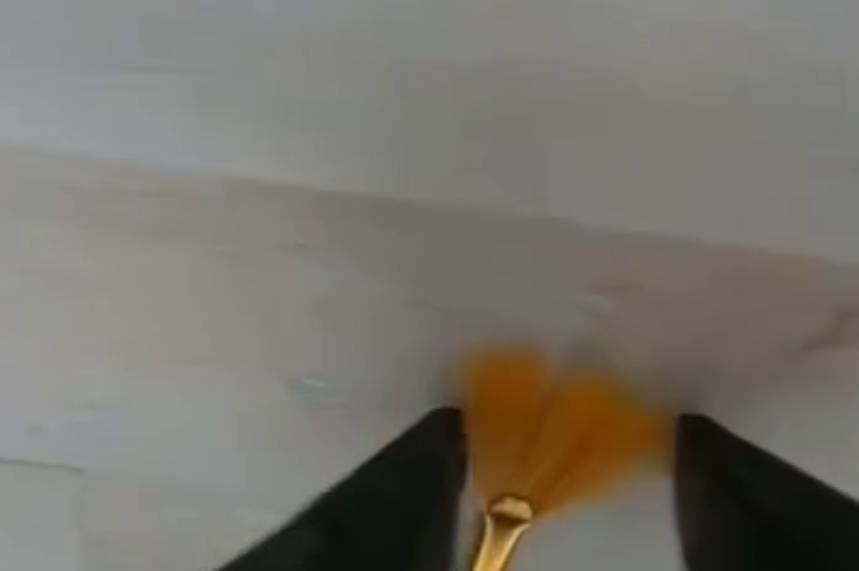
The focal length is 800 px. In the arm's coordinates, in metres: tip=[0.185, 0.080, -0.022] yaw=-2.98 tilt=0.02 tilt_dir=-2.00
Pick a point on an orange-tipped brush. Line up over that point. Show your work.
Orange-tipped brush: at (523, 466)
Spot straight below the gripper: (571, 445)
Offset right in the picture ≈ -0.006 m
Offset up in the picture ≈ -0.002 m
Picture right, in the arm's axes = (cos(yaw), sin(yaw)) = (cos(-2.98), sin(-2.98)) = (-0.987, -0.161)
Picture up, in the arm's axes = (-sin(yaw), cos(yaw)) = (0.161, -0.987)
Move = offset right · picture right + offset up · picture up = -0.006 · (-0.987, -0.161) + (-0.002) · (0.161, -0.987) = (0.006, 0.003) m
Goal = tip + move = (0.185, 0.080) + (0.006, 0.003) = (0.191, 0.083) m
Distance to move = √(0.006² + 0.003²) = 0.007 m
Lined up before the move (within 0.02 m)? 0.007 < 0.02, so yes
